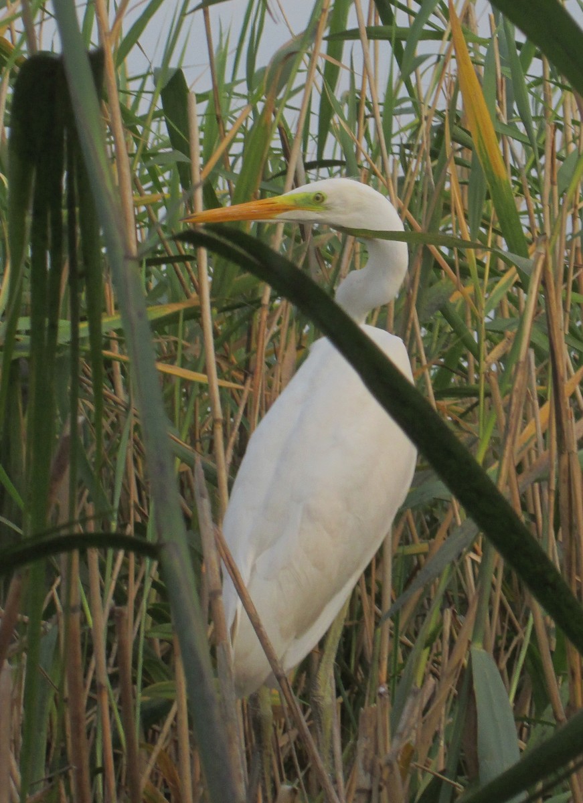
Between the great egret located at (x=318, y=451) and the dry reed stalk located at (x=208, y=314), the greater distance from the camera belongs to the great egret.
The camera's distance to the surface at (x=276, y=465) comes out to 1.48 m.
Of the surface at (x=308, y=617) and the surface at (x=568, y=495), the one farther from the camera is the surface at (x=308, y=617).
